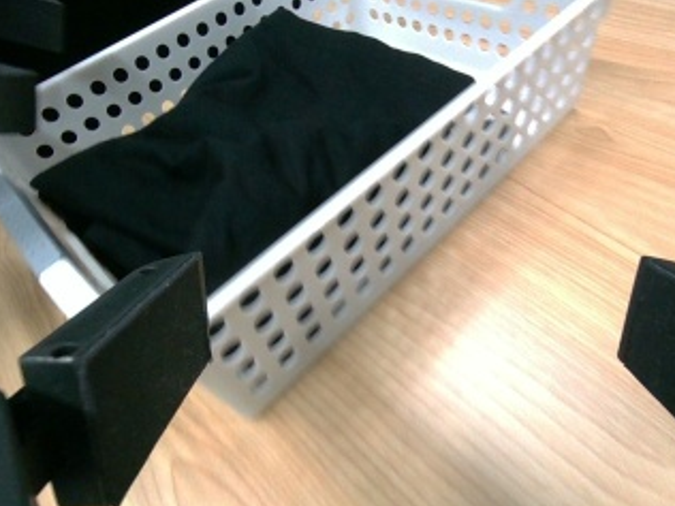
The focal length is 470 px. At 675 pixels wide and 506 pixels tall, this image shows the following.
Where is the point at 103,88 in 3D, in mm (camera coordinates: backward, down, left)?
(-283, -98, 138)

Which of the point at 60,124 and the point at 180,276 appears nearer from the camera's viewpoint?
the point at 180,276

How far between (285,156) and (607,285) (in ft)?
0.516

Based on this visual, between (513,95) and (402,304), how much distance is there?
4.36 inches

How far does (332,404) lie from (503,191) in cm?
14.8

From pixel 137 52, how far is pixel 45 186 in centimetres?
10.7

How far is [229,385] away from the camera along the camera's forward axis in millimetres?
174

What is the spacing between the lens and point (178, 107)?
26.1cm

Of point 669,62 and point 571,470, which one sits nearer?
point 571,470

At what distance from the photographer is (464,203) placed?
0.238m

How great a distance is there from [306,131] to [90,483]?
0.177 m

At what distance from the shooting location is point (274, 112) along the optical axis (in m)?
0.256

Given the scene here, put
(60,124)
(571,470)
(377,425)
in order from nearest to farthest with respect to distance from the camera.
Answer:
(571,470), (377,425), (60,124)

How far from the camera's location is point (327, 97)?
0.259 metres

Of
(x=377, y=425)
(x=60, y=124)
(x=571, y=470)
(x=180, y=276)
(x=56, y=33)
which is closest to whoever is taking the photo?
(x=180, y=276)

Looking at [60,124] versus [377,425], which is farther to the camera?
[60,124]

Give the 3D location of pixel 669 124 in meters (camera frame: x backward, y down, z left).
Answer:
(-0.259, -0.075, -0.195)

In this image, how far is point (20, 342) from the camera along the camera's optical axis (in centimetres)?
26.3

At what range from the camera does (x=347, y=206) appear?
159 mm

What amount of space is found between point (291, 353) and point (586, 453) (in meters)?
0.120

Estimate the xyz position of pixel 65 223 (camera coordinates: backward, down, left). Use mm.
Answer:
(-226, -14, 128)

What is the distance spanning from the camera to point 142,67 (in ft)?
0.966

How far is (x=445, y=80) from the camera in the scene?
25.1 cm
